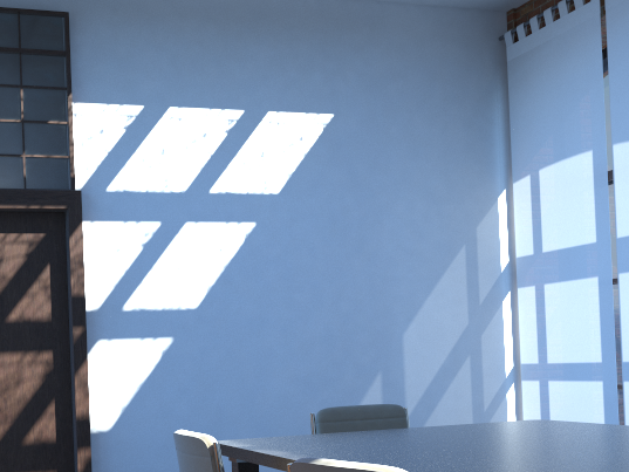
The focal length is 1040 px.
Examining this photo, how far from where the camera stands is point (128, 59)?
303 inches

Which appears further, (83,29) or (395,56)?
(395,56)

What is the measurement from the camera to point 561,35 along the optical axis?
26.6ft

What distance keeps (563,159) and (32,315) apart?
162 inches

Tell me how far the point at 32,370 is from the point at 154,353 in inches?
34.4

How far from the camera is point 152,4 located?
7824 millimetres

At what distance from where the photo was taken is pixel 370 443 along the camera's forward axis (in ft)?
14.2

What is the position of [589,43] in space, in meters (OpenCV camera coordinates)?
(1.99, -1.37, 7.77)

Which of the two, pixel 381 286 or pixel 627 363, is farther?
pixel 381 286

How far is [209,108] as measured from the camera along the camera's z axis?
7.88 m

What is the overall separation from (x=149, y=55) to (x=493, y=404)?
387 cm

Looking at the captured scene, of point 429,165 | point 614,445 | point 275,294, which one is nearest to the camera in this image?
point 614,445

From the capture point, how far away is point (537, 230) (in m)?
8.32

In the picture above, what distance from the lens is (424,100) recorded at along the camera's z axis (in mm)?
8567

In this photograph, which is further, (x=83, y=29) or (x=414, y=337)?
(x=414, y=337)

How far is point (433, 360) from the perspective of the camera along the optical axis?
327 inches

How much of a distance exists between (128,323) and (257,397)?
3.68 ft

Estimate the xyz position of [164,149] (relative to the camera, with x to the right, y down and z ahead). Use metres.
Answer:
(-1.10, -0.63, 7.71)

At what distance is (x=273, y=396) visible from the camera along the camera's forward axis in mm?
7779

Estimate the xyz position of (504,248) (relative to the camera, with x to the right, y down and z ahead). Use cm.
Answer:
(157, 11, 868)

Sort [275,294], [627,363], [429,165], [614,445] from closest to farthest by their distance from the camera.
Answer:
[614,445]
[627,363]
[275,294]
[429,165]

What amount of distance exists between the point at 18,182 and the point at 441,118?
342 centimetres

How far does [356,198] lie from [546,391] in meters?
2.13
